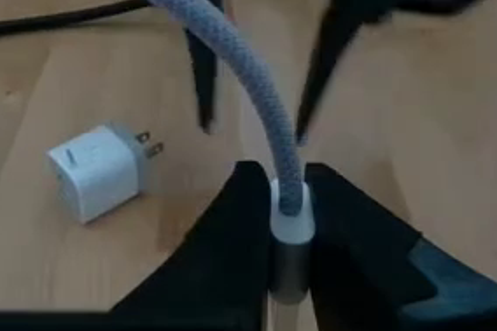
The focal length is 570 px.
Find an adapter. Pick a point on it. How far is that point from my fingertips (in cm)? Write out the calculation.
Where the fingertips would meet: at (280, 188), depth ≈ 11.0 cm
Adapter: at (97, 170), depth ≈ 26.4 cm
Forward = object depth − fingertip depth = 26.4 − 11.0 = 15.4 cm
Right of the fingertips ≈ -7.1 cm
Down from the fingertips ≈ 1.9 cm
Total distance = √(forward² + right² + down²) = √(15.4² + (-7.1)² + 1.9²) = 17.1 cm
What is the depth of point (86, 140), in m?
0.28
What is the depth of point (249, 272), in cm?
6.5
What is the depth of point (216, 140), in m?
0.33
